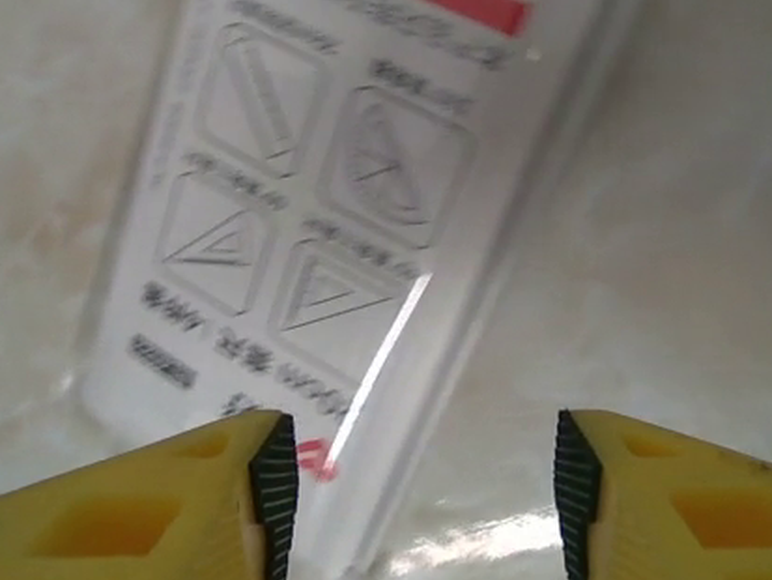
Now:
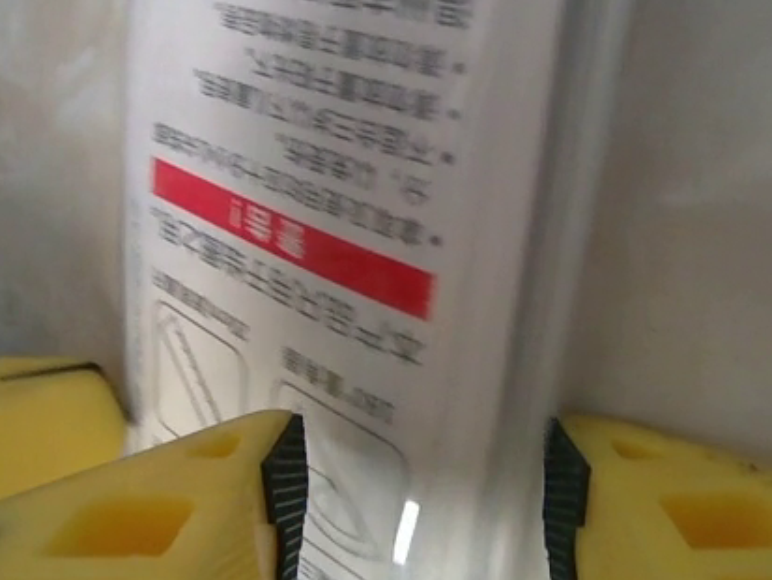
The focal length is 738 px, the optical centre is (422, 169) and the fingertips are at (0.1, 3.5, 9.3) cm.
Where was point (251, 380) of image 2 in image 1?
[331, 87]
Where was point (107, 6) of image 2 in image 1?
out of view
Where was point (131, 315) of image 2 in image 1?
[188, 35]
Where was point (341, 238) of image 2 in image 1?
out of view
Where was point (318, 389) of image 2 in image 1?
[403, 90]
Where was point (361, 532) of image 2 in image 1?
[414, 202]
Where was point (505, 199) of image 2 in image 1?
out of view
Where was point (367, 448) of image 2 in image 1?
[439, 132]
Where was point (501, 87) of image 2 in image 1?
out of view
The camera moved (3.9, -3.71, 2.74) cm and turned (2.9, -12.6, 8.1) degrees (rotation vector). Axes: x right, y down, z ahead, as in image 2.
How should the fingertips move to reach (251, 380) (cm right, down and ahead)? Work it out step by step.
Match in image 1: (331, 87)
Lens distortion: small
With the camera's turn undone = (331, 87) rotated by (-2.9, 12.6, -8.1) degrees = (486, 127)
Disparity in y = 127 − 380 = -253 px
Pixels from centre = 127 − 169 = -42 px
Depth = (focal length × move down − pixels from centre × move ahead) / disparity = (738 × (-3.71) − (-42) × 2.74) / (-253) = (-2737.98 − (-115.08)) / (-253) = -2622.9 / (-253) = 10.4 cm
Right of the camera = (x − centre x) × depth / focal length = (251 − 422) × 10.4 / 738 = -2.4 cm
Down from the camera = (y − centre y) × depth / focal length = (380 − 169) × 10.4 / 738 = 3.0 cm
From the fingertips = (right, down, depth) − fingertips = (-2.4, 3.0, 10.4) − (0.1, 3.5, 9.3) = (-2.5, -0.5, 1.1) cm
Between the fingers? maybe
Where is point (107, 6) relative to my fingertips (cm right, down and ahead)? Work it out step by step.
Match in image 1: out of view, so can't triangulate
Depth by eye ≈ 12.6 cm
Right of the camera = (x − centre x) × depth / focal length = (107 − 422) × 12.6 / 738 = -5.4 cm
Down from the camera = (y − centre y) × depth / focal length = (6 − 169) × 12.6 / 738 = -2.8 cm
From the fingertips = (right, down, depth) − fingertips = (-5.4, -2.8, 12.6) − (0.1, 3.5, 9.3) = (-5.5, -6.3, 3.3) cm
Between the fingers? no
